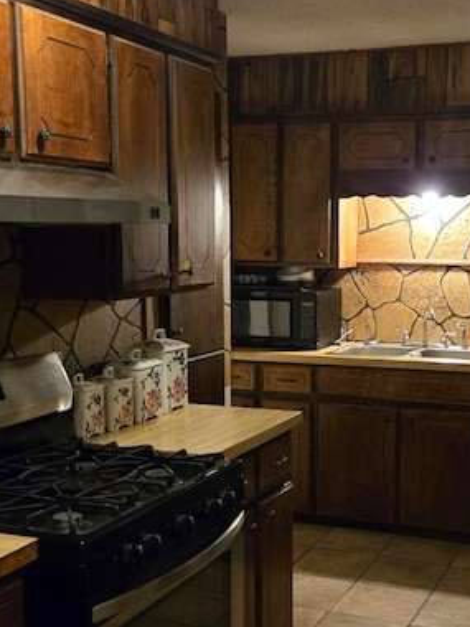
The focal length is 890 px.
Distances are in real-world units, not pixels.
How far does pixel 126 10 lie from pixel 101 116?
1.31 ft

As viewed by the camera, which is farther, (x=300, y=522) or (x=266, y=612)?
(x=300, y=522)

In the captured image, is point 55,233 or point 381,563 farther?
point 381,563

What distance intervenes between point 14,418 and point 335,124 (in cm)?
281

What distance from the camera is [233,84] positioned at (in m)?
5.07

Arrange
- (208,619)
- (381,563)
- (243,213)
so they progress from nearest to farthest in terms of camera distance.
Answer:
(208,619) → (381,563) → (243,213)

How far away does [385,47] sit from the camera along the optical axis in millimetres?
4672

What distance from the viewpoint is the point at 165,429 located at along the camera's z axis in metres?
2.97

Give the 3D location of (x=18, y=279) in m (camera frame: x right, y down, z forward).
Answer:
(-0.66, -0.10, 2.80)

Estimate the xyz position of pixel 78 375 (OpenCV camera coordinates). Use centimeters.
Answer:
(-52, 21, 300)

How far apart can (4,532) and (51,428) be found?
78 cm

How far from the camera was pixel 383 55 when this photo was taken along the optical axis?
185 inches

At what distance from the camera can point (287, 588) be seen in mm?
3116

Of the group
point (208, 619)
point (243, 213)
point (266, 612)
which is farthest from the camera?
point (243, 213)

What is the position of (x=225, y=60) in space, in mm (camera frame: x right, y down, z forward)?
(-34, -983, 3481)

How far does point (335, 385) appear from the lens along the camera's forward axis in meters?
4.48

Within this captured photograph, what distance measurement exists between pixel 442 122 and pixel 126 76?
2246 millimetres

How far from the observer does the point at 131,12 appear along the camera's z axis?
2.91 metres

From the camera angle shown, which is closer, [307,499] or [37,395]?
[37,395]

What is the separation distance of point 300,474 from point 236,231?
4.59ft

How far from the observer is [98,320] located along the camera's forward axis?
10.3 feet

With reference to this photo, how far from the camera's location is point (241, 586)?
8.73 feet

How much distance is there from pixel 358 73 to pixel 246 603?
2.99 metres
